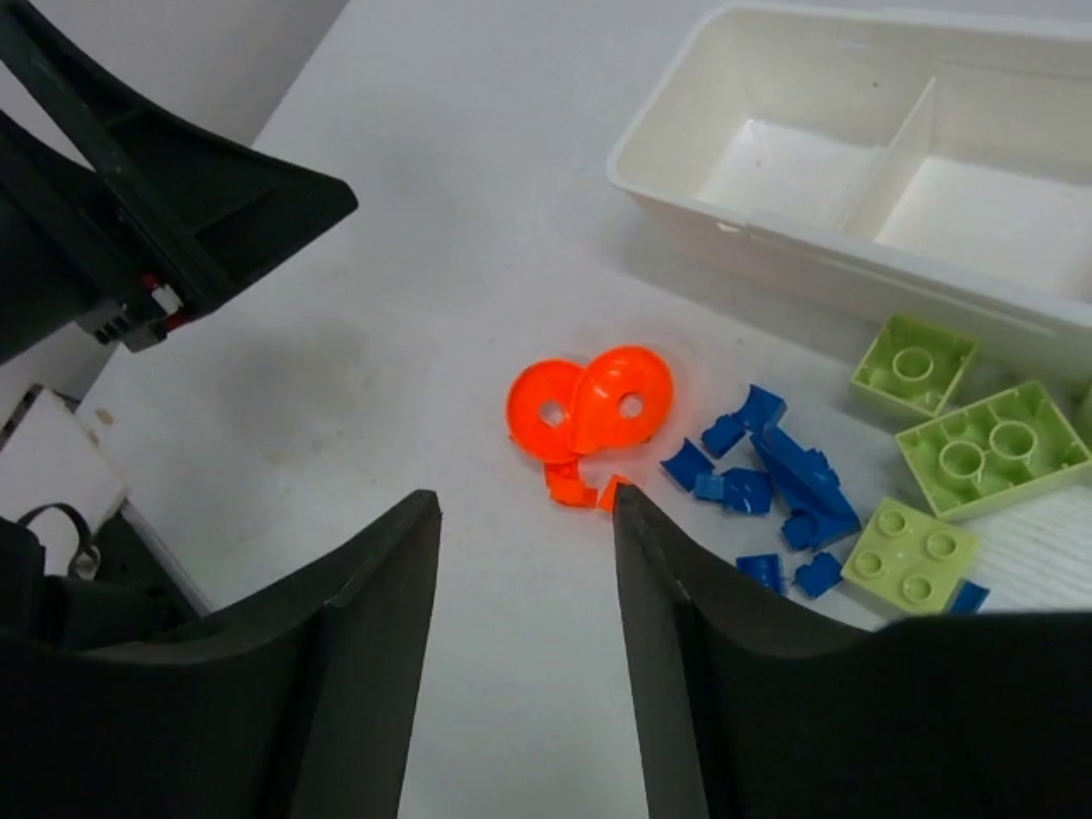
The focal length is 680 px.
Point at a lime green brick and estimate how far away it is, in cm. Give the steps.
Position in the image: (1002, 451)
Edge pixels: (976, 402), (1014, 501)
Apparent size = √((1014 - 976)² + (501 - 402)²) = 106 px
Actual size ≈ 3.4 cm
Depth = focal length × actual size / apparent size = 680 × 3.4 / 106 = 21.8 cm
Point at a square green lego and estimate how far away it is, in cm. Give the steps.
Position in the image: (911, 558)
Edge pixels: (888, 602), (932, 517)
Apparent size = √((932 - 888)² + (602 - 517)²) = 96 px
Actual size ≈ 3.1 cm
Depth = focal length × actual size / apparent size = 680 × 3.1 / 96 = 22.0 cm
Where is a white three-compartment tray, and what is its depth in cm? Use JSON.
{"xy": [884, 162], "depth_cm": 25.1}
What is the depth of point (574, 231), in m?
0.365
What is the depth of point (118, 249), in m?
0.217
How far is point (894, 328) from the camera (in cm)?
24.6
